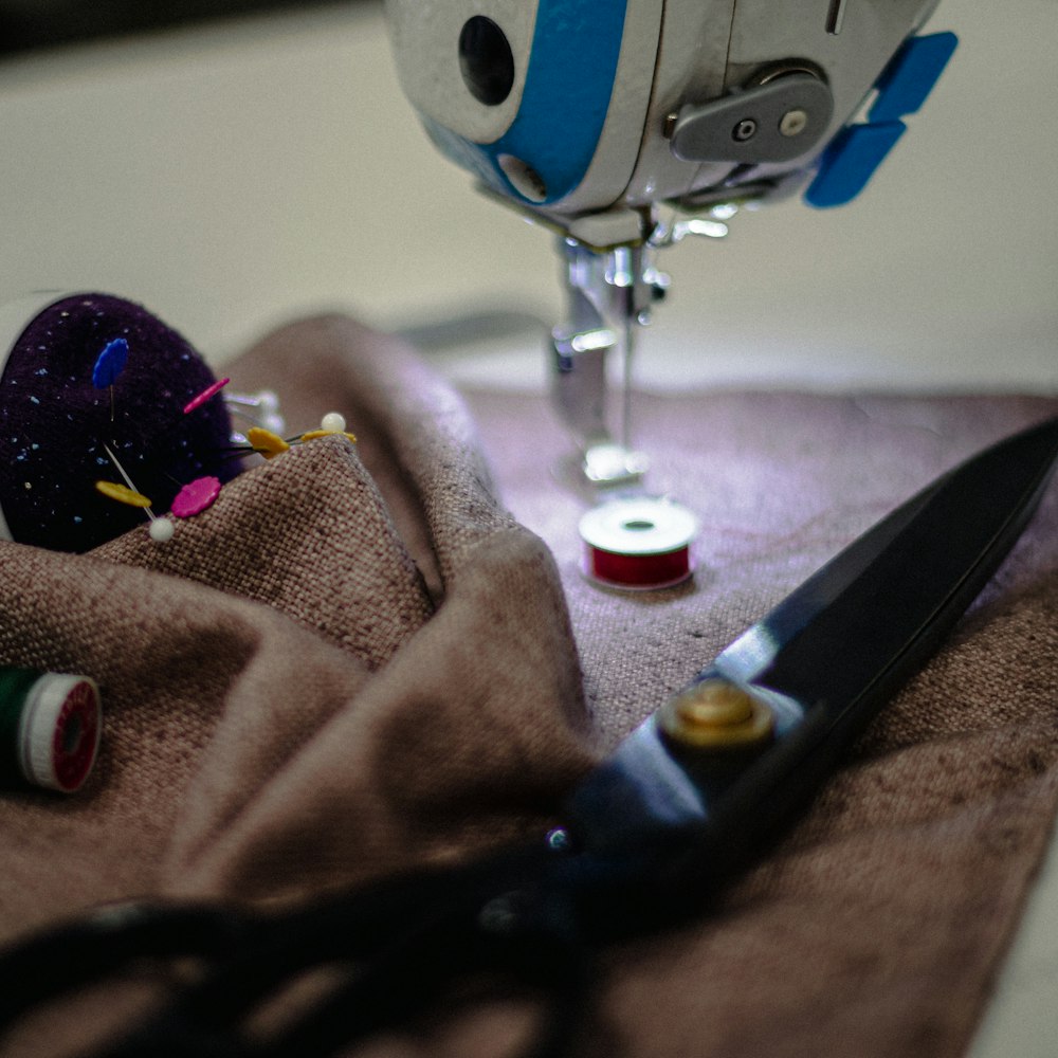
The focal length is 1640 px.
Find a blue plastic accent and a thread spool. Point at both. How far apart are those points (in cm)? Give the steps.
Blue plastic accent: at (852, 162), depth: about 33.8 cm
Thread spool: at (638, 543), depth: about 34.0 cm
Difference across the image: about 9.0 cm
Depth difference = 34.0 - 33.8 = 0.2 cm
Straight-line distance = sqrt(difference across the image^2 + depth difference^2) = sqrt(9.0^2 + 0.2^2) = 9.0 cm
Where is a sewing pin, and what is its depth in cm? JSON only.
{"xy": [135, 500], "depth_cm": 29.7}
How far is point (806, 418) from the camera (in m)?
0.425
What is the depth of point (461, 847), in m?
0.264
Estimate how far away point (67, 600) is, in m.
0.286
